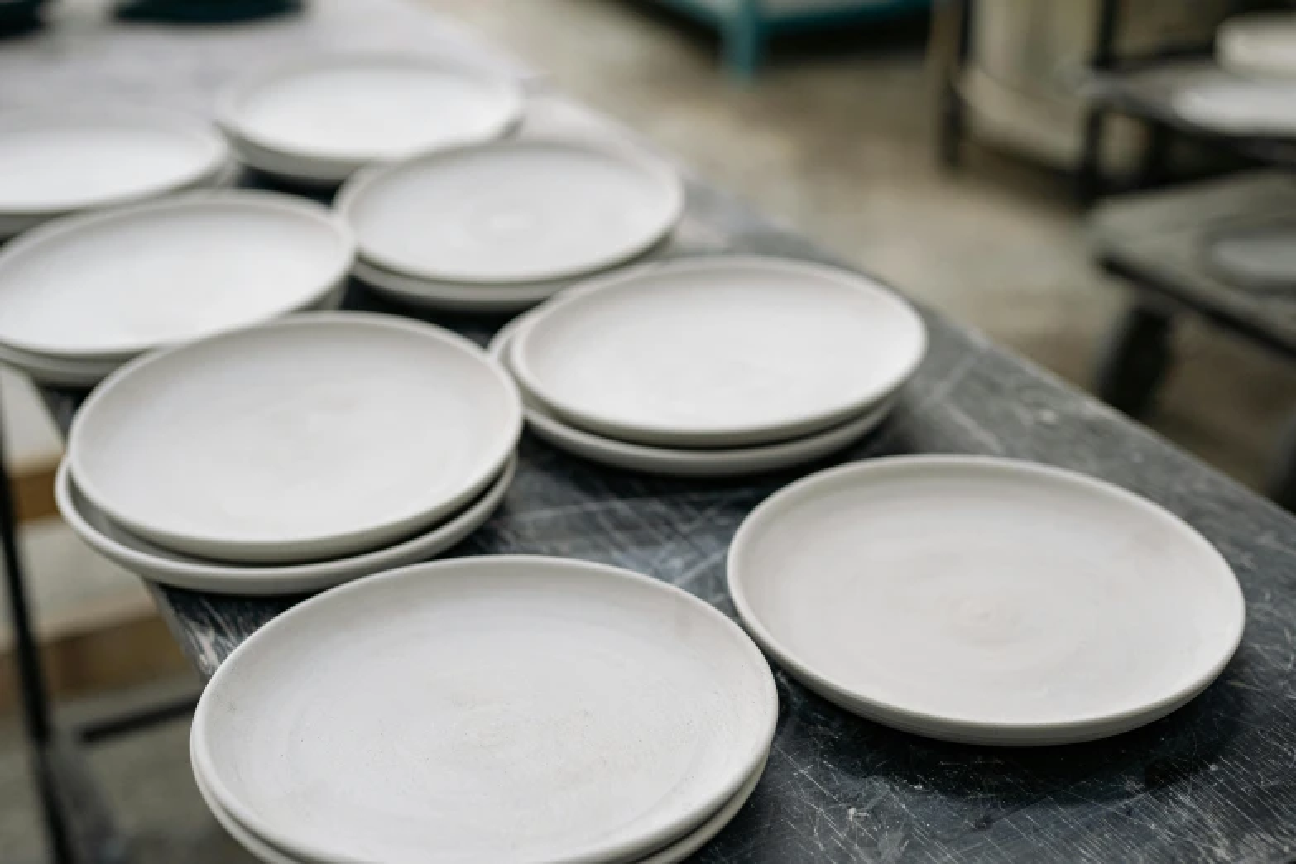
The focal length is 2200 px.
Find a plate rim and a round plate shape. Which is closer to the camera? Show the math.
Plate rim: pixel (954, 722), depth ≈ 101.8 cm
Round plate shape: pixel (987, 600), depth ≈ 113.7 cm
Comparison: 101.8 < 113.7
Answer: plate rim
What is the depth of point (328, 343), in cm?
136.4
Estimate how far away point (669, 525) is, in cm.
122.4
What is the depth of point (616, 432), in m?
1.260
